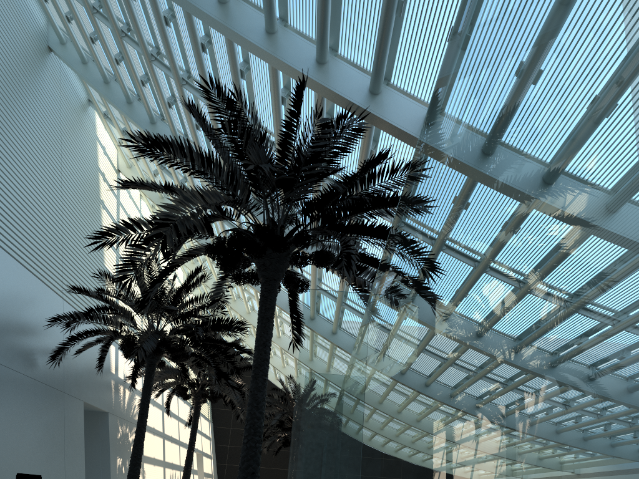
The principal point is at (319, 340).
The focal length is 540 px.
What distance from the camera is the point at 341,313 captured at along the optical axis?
4124 millimetres

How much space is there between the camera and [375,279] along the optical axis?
151 inches

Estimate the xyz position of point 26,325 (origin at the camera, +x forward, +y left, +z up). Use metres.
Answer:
(12.14, 6.54, 0.34)

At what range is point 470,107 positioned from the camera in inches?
59.0

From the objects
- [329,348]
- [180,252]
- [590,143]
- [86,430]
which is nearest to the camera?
[590,143]

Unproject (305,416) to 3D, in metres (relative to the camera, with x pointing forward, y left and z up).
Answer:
(3.90, 0.10, -0.55)

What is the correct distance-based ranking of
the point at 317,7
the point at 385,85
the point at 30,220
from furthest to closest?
the point at 30,220 > the point at 385,85 > the point at 317,7

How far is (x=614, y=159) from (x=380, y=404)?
2.35 meters

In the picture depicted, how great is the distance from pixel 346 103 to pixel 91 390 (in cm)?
1128

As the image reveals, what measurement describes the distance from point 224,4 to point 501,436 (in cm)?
946

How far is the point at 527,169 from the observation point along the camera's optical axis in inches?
40.0

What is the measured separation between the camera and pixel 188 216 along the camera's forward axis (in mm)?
6346

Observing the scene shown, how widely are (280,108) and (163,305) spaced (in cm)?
574

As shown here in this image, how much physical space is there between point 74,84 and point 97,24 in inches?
224

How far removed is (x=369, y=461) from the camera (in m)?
3.30

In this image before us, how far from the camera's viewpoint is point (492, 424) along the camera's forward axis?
1098 millimetres

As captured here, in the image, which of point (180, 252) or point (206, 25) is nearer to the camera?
point (206, 25)

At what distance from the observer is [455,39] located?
1.77 meters

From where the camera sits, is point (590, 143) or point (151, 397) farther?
point (151, 397)

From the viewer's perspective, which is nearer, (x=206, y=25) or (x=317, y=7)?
(x=317, y=7)

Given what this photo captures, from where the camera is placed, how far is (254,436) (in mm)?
7142

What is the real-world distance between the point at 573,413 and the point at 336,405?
3197 millimetres

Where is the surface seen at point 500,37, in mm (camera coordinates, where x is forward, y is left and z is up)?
(1265, -420, 706)
